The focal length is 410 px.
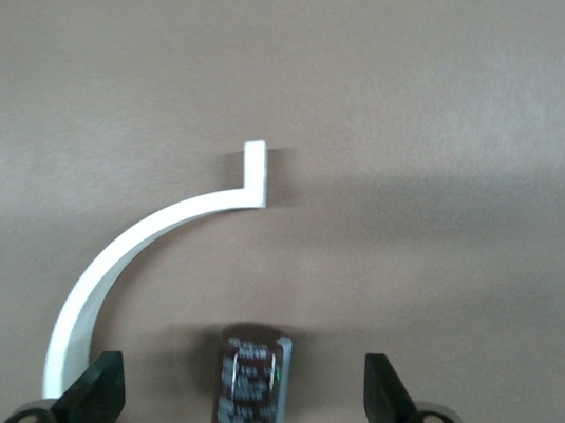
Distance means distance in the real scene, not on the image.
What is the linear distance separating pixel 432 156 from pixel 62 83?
0.163 m

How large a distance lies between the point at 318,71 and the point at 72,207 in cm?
12.2

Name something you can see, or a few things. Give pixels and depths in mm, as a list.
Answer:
- capacitor [250,392]: 155 mm
- white curved bracket [139,249]: 170 mm

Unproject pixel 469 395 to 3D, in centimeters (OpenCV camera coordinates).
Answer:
(8.5, 8.4, 18.7)

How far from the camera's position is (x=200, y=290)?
0.180 meters

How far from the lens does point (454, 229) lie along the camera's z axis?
182mm

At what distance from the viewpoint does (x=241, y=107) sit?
0.176 m

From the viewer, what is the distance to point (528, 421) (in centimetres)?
18.8

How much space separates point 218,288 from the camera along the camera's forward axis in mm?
180

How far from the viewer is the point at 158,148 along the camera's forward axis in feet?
0.577

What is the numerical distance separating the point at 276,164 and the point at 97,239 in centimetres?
8.5

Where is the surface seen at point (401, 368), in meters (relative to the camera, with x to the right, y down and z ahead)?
(0.054, 0.071, 0.185)

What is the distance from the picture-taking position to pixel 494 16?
178 millimetres

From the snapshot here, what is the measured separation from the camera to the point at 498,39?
0.586 ft
